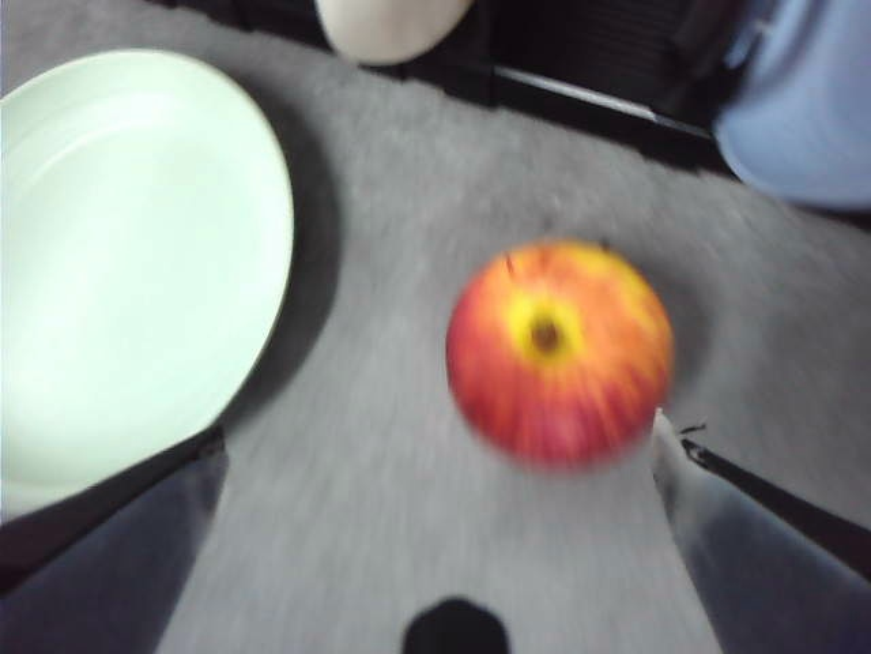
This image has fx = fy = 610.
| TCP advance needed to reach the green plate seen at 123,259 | 16 cm |
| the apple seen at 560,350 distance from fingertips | 6 cm |
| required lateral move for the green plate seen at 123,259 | left |
